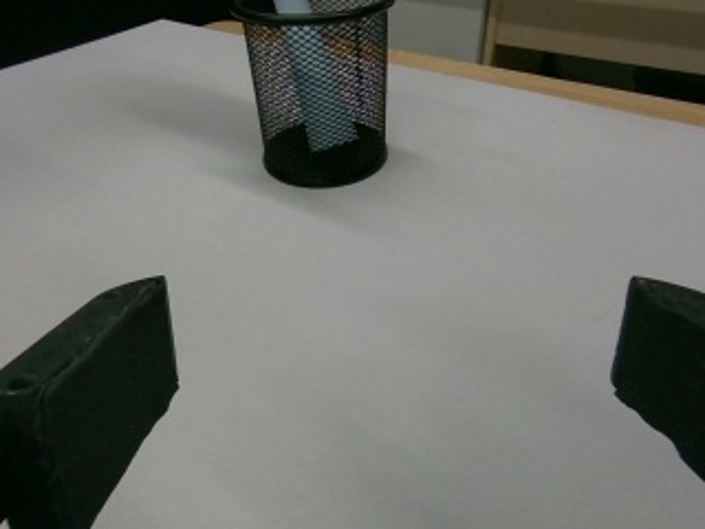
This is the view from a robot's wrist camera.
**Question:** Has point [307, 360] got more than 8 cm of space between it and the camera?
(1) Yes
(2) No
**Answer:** 1

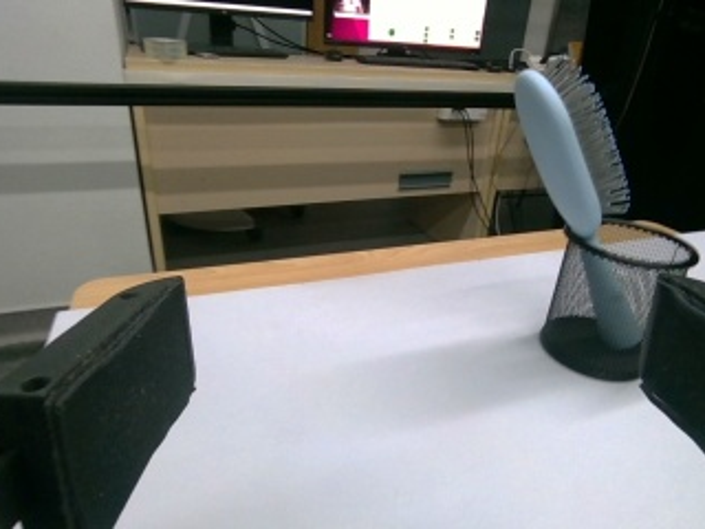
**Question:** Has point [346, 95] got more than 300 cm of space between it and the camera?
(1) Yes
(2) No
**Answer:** 2

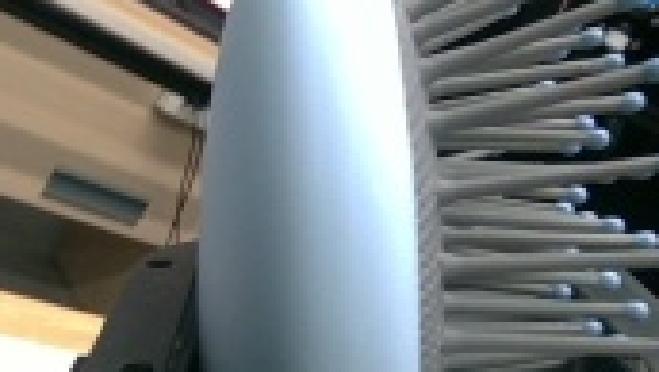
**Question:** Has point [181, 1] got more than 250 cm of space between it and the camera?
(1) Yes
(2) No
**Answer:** 2

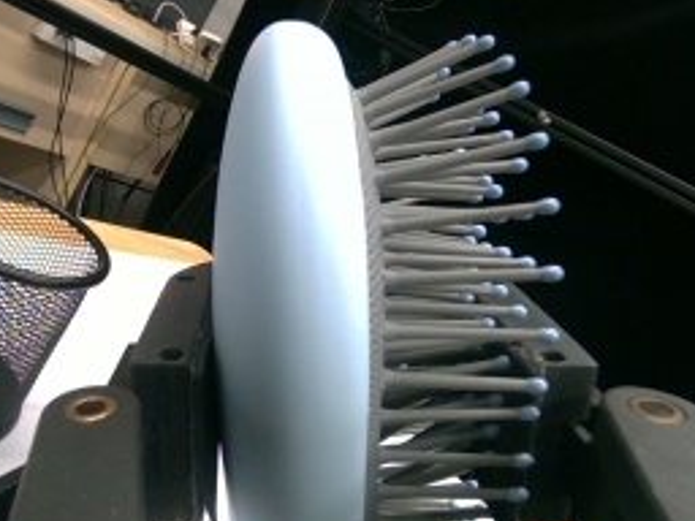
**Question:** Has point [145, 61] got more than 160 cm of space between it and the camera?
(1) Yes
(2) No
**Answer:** 2

